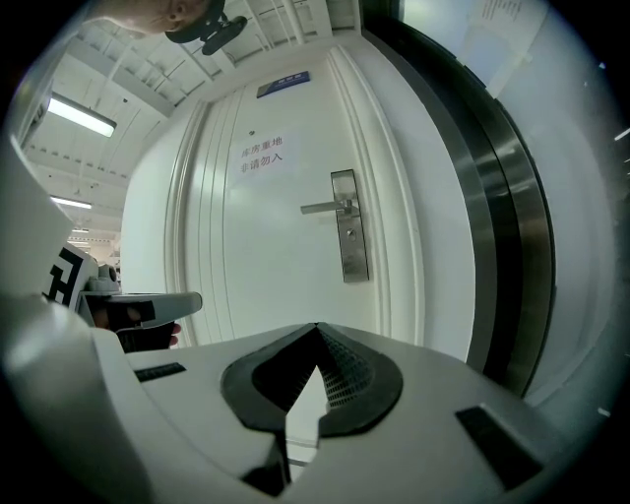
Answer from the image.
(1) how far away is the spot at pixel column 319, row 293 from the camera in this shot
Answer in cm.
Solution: Around 42 centimetres
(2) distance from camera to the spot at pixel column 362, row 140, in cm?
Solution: Around 38 centimetres
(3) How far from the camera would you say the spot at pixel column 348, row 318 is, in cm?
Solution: Around 40 centimetres
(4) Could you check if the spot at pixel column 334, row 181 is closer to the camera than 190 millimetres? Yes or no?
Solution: No
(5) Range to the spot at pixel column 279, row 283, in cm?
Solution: Around 45 centimetres
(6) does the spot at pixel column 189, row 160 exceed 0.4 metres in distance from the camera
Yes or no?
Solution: Yes
